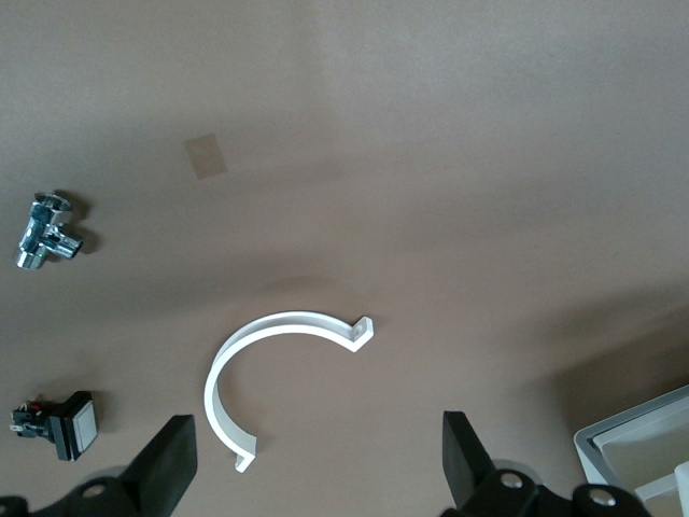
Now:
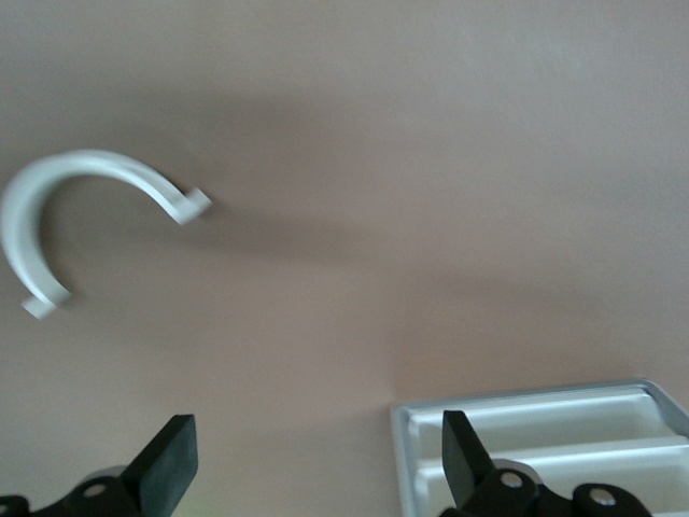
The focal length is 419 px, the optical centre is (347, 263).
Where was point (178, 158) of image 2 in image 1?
[340, 297]
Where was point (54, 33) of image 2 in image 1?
[216, 231]
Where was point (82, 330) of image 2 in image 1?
[277, 466]
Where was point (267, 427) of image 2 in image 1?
hidden
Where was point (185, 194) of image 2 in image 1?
[354, 325]
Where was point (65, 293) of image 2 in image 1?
[257, 441]
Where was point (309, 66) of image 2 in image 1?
[445, 182]
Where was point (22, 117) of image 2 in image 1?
[197, 308]
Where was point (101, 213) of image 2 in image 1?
[279, 364]
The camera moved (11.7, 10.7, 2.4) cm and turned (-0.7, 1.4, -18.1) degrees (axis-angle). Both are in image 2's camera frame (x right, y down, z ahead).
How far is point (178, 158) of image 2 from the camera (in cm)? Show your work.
Same point in image 1: (340, 297)
Lens distortion: small
Without the rotation = (340, 297) rotated by (0.7, -1.4, 18.1) degrees = (321, 287)
Disparity in x = 321 − 178 = 143 px
Pixels from centre = 321 − 347 = -26 px
Depth = (focal length × move right − pixels from centre × move ahead) ÷ disparity = (419 × 11.7 − (-26) × 2.4) ÷ 143 = (4902.3 − (-62.4)) ÷ 143 = 4964.7 ÷ 143 = 34.7 cm
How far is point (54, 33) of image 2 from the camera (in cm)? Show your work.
Same point in image 1: (216, 231)
Lens distortion: small
Without the rotation = (216, 231) rotated by (0.7, -1.4, 18.1) degrees = (222, 185)
Disparity in x = 222 − 54 = 168 px
Pixels from centre = 222 − 347 = -125 px
Depth = (focal length × move right − pixels from centre × move ahead) ÷ disparity = (419 × 11.7 − (-125) × 2.4) ÷ 168 = (4902.3 − (-300)) ÷ 168 = 5202.3 ÷ 168 = 31.0 cm
